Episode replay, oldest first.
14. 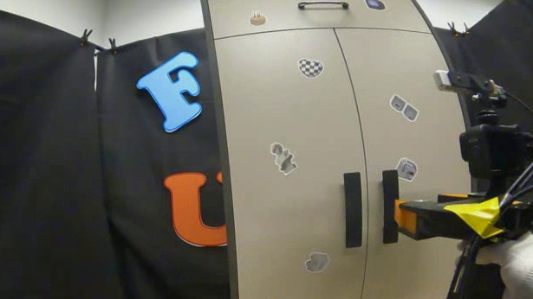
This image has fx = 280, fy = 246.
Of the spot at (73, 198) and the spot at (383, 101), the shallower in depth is the spot at (383, 101).
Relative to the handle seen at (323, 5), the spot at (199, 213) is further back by 374 millimetres.
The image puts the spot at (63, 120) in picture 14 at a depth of 761 millimetres.
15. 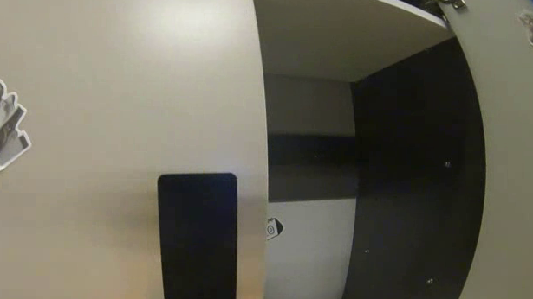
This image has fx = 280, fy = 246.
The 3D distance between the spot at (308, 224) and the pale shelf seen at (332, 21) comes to 352 millimetres.
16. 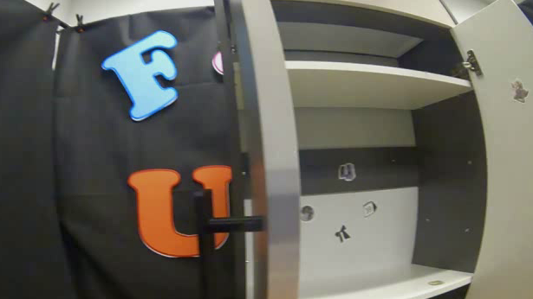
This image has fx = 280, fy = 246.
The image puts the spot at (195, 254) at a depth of 717 millimetres.
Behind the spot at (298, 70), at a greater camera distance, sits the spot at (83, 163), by 283 millimetres.
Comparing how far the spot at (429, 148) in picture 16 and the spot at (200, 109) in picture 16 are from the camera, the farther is the spot at (200, 109) in picture 16.
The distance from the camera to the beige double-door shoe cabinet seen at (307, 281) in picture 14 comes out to 467 millimetres.
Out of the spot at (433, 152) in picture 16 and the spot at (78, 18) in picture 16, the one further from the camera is the spot at (78, 18) in picture 16.
